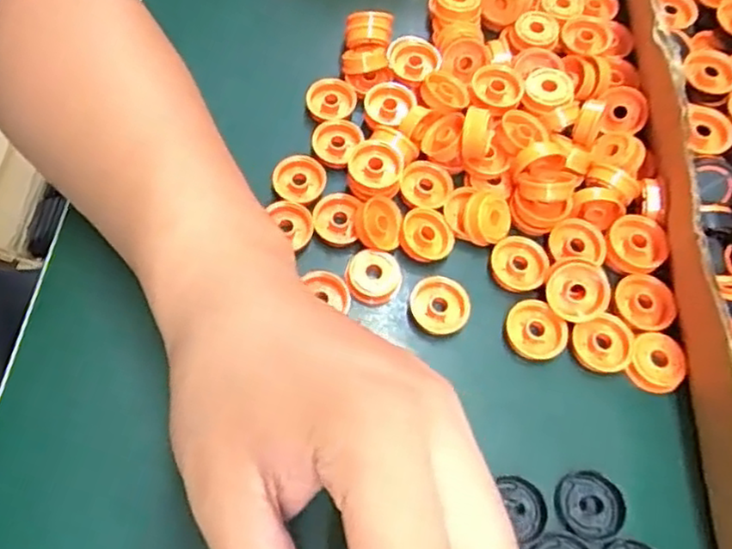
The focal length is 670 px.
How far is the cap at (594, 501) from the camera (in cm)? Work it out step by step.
Edges: (555, 505), (625, 505)
Actual size ≈ 2.8 cm
Apparent size = 625 − 555 = 70 px
Distance from the camera = focal length × actual size / apparent size = 670 × 2.8 / 70 = 26.8 cm
